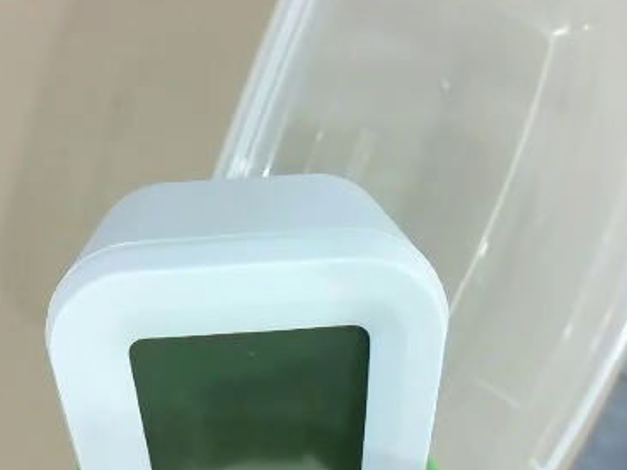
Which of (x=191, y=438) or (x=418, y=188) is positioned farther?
(x=418, y=188)

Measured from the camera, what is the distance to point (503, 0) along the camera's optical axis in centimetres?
34.7

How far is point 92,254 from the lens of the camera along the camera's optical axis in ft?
0.293

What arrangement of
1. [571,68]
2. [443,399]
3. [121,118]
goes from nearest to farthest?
[121,118] < [571,68] < [443,399]

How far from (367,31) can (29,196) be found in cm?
21.5

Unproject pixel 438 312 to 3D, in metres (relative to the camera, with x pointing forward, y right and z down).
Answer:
(0.094, 0.019, 0.012)

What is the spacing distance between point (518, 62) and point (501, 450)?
229 millimetres

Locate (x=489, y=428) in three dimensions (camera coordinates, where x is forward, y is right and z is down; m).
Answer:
(0.351, 0.108, 0.114)

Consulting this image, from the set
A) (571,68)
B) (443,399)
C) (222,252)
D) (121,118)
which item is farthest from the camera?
(443,399)

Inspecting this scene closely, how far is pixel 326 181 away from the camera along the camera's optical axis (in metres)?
0.125

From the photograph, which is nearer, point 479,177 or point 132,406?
point 132,406

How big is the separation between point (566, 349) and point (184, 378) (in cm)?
27.8

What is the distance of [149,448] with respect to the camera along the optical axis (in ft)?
0.312

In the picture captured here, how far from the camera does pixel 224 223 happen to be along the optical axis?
3.88 inches

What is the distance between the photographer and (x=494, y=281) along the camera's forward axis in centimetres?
37.9

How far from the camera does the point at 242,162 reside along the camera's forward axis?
251 mm

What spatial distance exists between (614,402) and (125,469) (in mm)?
1674

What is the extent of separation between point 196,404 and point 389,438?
33 mm

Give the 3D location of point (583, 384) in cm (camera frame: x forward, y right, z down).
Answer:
(29.8, 14.3, 7.4)

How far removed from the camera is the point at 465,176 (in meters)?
0.365

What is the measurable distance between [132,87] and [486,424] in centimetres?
28.6

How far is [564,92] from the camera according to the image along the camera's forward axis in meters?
0.360

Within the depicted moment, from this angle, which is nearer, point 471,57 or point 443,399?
point 471,57
